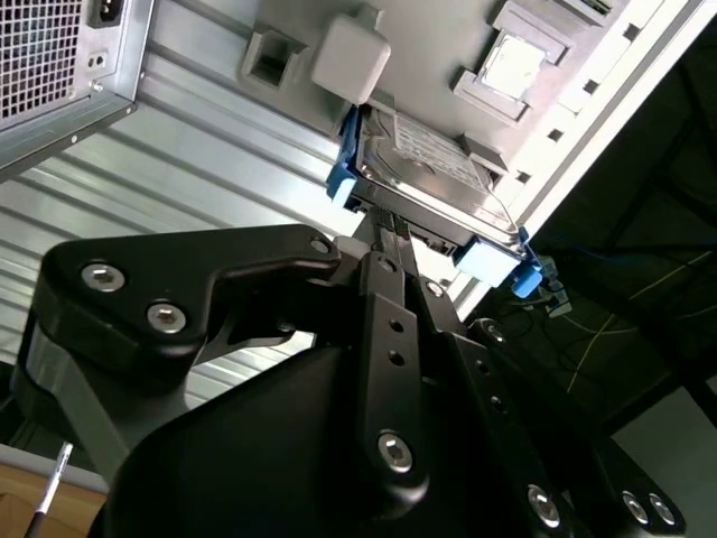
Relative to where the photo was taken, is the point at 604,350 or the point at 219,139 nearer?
the point at 219,139

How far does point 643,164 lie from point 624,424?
109.0cm

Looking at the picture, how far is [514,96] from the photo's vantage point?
31.1cm

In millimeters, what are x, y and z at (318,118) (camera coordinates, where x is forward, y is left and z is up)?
(342, 30, 115)

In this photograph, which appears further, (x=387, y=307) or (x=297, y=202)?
(x=297, y=202)

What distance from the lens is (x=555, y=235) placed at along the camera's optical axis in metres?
1.316

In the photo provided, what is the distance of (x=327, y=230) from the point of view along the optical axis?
15.78 inches

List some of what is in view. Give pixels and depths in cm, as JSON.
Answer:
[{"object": "grey fixture plate", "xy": [448, 46], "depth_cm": 30.6}, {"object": "disk", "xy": [431, 157], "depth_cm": 26.6}]

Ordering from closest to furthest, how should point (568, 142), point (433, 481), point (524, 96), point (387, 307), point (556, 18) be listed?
1. point (433, 481)
2. point (387, 307)
3. point (556, 18)
4. point (524, 96)
5. point (568, 142)

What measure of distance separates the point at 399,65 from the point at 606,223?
118.7 centimetres

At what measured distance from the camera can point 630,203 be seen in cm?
123.8

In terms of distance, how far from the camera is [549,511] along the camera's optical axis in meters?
0.067

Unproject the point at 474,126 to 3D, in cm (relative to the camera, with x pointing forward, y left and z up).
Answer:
(33.5, -8.9, 10.7)

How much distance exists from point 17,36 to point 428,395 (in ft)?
0.846

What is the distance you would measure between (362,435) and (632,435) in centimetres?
207.0

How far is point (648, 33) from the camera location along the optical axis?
0.994 ft

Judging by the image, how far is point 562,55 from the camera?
0.297 meters

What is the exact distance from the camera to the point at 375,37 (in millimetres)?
184
